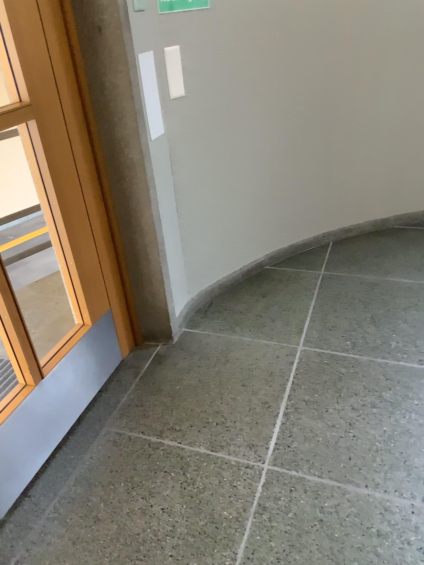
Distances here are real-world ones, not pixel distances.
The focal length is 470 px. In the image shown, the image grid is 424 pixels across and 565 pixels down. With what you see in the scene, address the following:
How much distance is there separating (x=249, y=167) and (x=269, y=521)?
69.3 inches

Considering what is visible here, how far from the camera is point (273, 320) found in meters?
2.45

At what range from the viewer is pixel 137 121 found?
1853 mm

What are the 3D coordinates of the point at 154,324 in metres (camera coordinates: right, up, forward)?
(-0.28, -0.24, 2.31)

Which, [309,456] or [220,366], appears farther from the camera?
[220,366]

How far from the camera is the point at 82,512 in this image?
1.59 metres

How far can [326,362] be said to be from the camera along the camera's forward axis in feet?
7.04

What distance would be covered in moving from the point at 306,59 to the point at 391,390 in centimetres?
176

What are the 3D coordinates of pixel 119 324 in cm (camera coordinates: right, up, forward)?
(-44, -23, 223)

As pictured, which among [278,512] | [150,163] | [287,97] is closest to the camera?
[278,512]

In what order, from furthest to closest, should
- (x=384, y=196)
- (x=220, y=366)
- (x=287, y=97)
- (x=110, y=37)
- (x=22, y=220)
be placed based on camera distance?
(x=384, y=196) → (x=22, y=220) → (x=287, y=97) → (x=220, y=366) → (x=110, y=37)

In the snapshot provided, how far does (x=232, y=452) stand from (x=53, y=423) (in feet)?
2.30

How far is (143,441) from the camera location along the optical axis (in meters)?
1.83

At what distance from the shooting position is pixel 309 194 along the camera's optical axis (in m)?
2.94

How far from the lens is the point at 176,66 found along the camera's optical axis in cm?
206

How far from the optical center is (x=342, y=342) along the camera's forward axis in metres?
2.26

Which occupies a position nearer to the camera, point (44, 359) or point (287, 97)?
point (44, 359)

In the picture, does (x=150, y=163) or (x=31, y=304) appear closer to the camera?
(x=150, y=163)

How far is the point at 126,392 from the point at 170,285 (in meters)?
0.55

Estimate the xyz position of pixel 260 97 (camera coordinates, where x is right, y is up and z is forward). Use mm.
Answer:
(260, 942, 2457)

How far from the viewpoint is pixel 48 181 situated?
5.45 ft

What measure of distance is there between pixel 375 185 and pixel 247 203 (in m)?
1.00

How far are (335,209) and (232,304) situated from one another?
1046 millimetres
